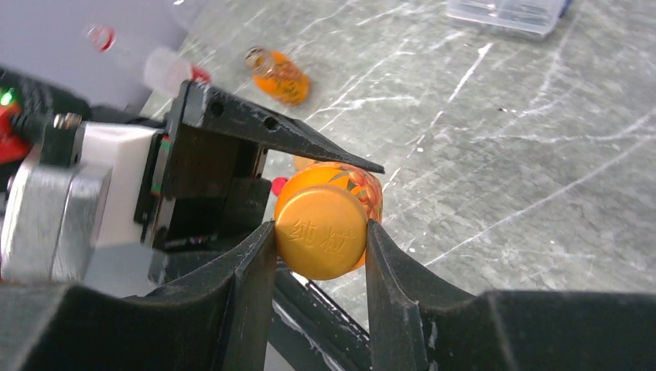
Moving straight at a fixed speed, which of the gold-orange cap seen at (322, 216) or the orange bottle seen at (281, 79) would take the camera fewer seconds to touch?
the gold-orange cap
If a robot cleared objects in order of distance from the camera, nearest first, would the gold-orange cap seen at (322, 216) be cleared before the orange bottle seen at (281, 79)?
yes
